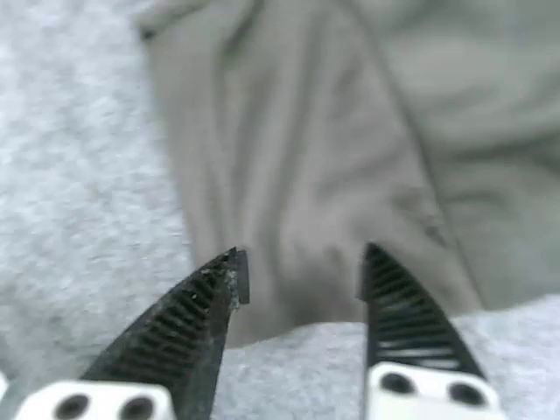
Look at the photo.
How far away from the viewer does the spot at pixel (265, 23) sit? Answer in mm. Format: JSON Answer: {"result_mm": 117}
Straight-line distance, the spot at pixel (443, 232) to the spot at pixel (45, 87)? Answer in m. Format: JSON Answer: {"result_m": 0.141}
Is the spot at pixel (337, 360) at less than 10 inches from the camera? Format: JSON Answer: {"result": true}
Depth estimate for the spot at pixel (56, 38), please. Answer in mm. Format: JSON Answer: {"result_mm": 113}
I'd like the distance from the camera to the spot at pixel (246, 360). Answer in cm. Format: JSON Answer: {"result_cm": 17.2}
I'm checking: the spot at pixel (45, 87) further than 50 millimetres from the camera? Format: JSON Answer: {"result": true}
